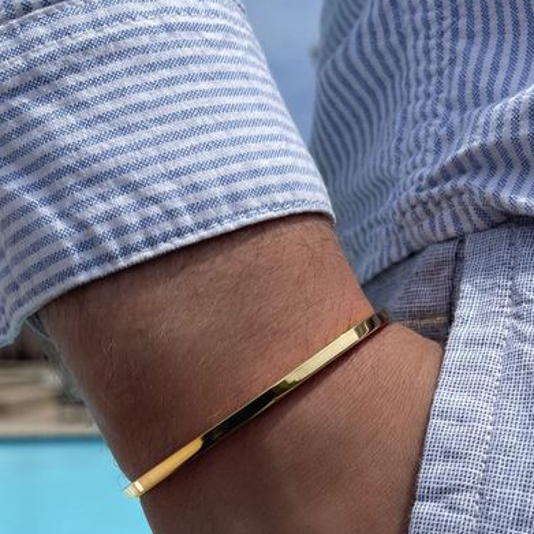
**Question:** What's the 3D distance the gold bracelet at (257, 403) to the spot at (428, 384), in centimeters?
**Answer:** 4 cm

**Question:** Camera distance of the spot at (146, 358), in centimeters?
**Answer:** 32 cm

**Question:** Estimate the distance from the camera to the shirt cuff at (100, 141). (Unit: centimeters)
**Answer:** 32 cm

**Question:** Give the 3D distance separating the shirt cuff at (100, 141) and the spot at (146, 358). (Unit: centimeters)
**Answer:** 5 cm

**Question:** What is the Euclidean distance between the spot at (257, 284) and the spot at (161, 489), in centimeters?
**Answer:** 5 cm

